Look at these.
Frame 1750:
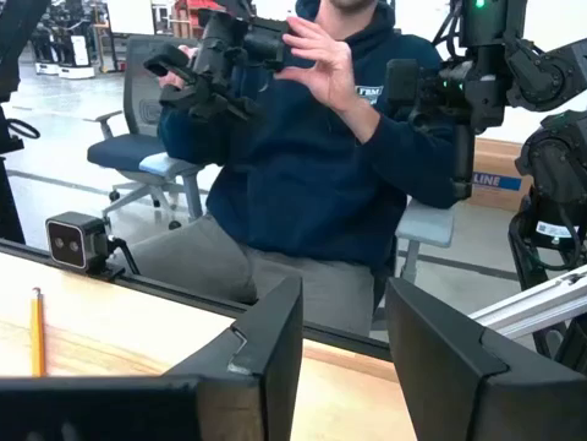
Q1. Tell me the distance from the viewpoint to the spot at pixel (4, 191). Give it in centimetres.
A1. 72.2 cm

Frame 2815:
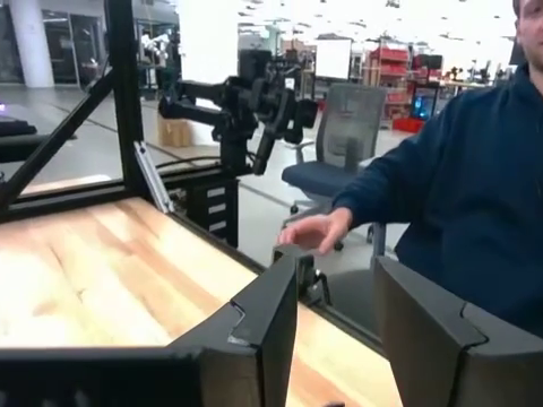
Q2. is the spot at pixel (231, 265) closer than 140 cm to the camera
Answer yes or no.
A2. yes

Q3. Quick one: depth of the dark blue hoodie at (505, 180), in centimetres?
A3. 52.2 cm

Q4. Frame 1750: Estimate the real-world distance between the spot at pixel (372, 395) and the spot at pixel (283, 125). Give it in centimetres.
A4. 39.1 cm

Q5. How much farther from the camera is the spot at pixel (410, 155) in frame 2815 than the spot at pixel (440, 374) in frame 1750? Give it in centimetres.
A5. 58.7 cm

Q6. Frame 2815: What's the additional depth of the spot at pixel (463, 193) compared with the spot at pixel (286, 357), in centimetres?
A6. 49.2 cm

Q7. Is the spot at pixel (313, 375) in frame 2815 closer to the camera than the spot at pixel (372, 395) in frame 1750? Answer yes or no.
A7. no

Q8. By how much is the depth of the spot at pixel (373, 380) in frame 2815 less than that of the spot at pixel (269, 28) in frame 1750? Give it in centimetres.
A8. 8.6 cm

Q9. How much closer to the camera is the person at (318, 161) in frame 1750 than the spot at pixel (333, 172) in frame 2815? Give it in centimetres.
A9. 168.0 cm

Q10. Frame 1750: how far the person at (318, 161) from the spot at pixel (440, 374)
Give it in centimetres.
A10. 51.6 cm

